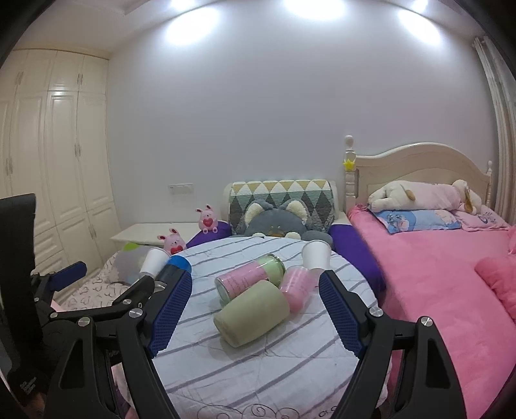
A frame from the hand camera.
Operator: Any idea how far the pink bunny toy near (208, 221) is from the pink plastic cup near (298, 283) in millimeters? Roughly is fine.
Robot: 867
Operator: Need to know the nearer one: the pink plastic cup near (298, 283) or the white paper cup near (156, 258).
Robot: pink plastic cup
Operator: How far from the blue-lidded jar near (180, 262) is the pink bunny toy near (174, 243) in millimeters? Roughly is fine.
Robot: 403
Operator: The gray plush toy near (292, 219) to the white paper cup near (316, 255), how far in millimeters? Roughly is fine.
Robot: 689
